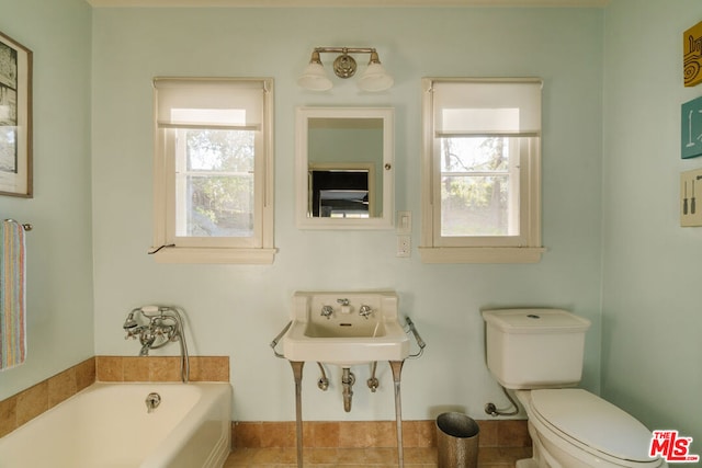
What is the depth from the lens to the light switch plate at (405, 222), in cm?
162.8
